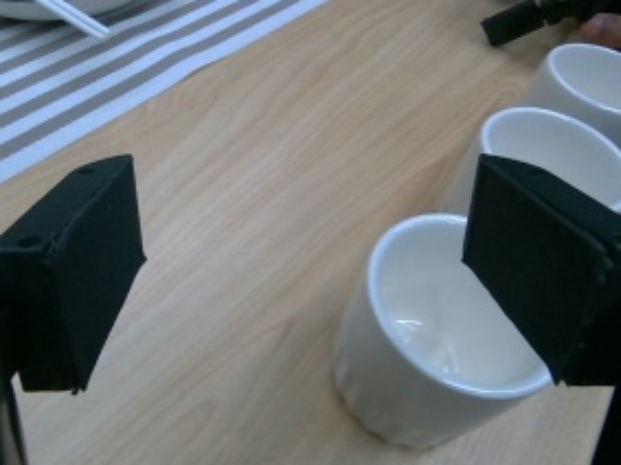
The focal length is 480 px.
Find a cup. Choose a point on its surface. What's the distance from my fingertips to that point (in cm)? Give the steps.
Where the fingertips would meet: pixel (297, 181), depth ≈ 10.8 cm
Cup: pixel (435, 382), depth ≈ 13.1 cm
Ahead = object depth - fingertip depth = 13.1 - 10.8 = 2.3 cm
Right of the fingertips ≈ 3.9 cm
Down from the fingertips ≈ 5.5 cm
Distance = √(ahead² + right² + down²) = √(2.3² + 3.9² + 5.5²) = 7.1 cm
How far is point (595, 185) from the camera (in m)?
0.202
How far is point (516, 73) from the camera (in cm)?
36.1
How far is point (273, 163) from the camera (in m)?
0.273
